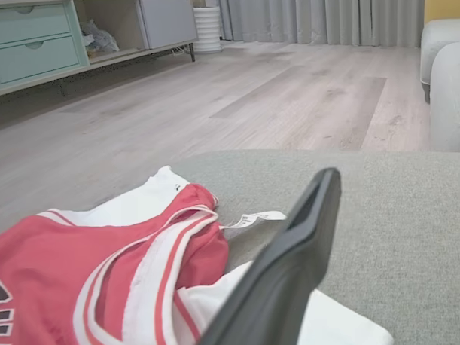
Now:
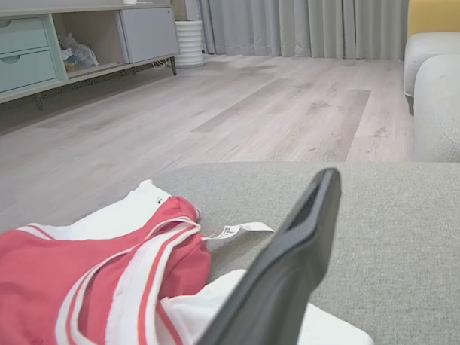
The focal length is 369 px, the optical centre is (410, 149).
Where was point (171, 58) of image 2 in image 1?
[189, 44]
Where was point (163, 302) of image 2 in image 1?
[180, 292]
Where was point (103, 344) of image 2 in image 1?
[119, 336]
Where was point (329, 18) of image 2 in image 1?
[345, 4]
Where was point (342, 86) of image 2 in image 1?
[358, 73]
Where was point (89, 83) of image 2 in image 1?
[110, 68]
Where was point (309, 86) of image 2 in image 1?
[325, 73]
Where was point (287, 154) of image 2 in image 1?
[303, 141]
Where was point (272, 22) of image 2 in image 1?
[289, 8]
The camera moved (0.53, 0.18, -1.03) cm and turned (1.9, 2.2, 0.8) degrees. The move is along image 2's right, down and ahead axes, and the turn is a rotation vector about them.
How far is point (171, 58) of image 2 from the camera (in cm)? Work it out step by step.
In image 1: (189, 44)
Lens distortion: too large to triangulate
Depth by eye ≈ 260.4 cm
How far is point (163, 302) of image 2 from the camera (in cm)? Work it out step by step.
In image 1: (180, 292)
Lens distortion: too large to triangulate
Depth by eye ≈ 21.7 cm
